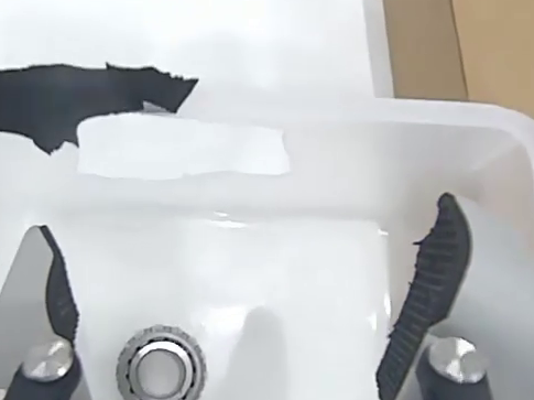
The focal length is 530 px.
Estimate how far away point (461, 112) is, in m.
0.163
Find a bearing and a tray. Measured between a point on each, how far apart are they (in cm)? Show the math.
Bearing: pixel (159, 373), depth ≈ 21.8 cm
Tray: pixel (315, 110), depth ≈ 15.9 cm
Offset across the image ≈ 11.0 cm
Depth offset = 21.8 − 15.9 = 5.9 cm
Straight-line distance = √(offset across the image² + depth offset²) = √(11.0² + 5.9²) = 12.5 cm
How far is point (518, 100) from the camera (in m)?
0.271
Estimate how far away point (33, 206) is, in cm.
23.7
